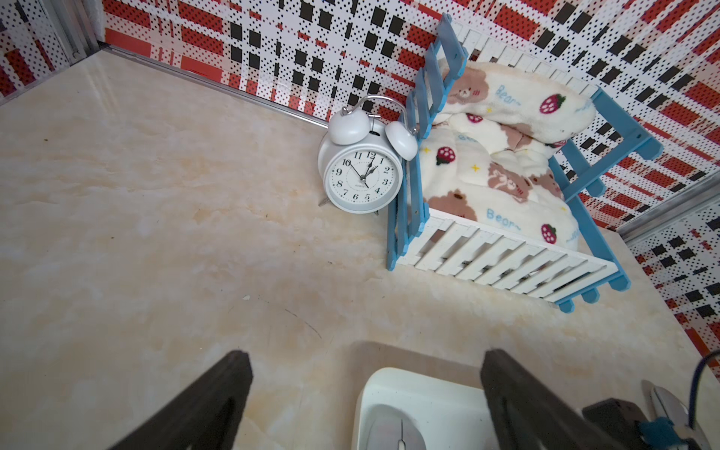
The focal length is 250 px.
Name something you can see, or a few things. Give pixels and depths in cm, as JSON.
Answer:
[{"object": "white alarm clock", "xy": [360, 176], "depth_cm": 32.5}]

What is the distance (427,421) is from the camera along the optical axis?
0.823ft

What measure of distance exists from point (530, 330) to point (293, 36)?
57.7 centimetres

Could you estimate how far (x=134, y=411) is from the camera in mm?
191

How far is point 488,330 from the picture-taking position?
1.115 ft

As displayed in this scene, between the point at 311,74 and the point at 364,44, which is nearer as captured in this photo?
the point at 364,44

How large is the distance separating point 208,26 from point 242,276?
0.421 metres

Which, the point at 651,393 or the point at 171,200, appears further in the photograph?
the point at 651,393

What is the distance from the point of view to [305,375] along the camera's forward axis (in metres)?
0.241

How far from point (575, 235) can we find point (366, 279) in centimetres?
32.4

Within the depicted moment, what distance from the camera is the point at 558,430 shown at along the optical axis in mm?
61

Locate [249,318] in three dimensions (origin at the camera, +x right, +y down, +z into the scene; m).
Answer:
(-0.114, 0.091, 0.253)

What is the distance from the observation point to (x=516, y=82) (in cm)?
37.8

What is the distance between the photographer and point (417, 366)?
0.282 m

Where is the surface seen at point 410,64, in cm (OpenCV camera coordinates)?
(8.4, -26.2, 44.6)

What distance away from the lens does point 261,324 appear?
25.4 centimetres

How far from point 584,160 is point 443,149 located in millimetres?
246

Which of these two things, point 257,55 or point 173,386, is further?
point 257,55
